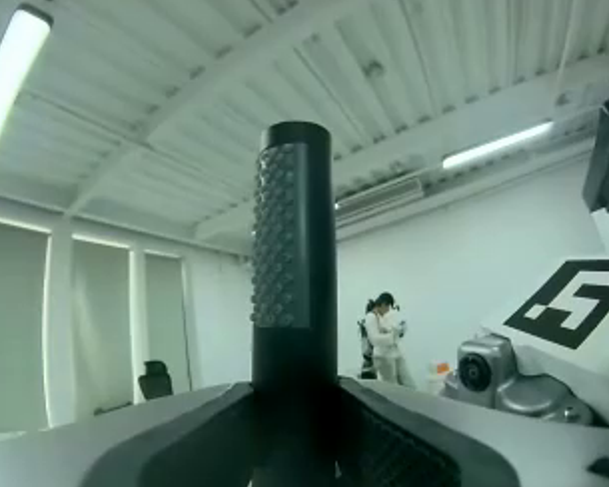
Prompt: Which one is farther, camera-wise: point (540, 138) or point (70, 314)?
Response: point (540, 138)

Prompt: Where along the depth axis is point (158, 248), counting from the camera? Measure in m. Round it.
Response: 3.8 m

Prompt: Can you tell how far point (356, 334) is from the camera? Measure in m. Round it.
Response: 4.3 m

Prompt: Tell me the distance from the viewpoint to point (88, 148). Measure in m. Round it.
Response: 2.1 m

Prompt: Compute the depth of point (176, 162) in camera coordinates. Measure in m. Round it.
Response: 2.6 m

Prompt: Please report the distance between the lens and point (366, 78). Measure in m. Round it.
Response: 2.0 m

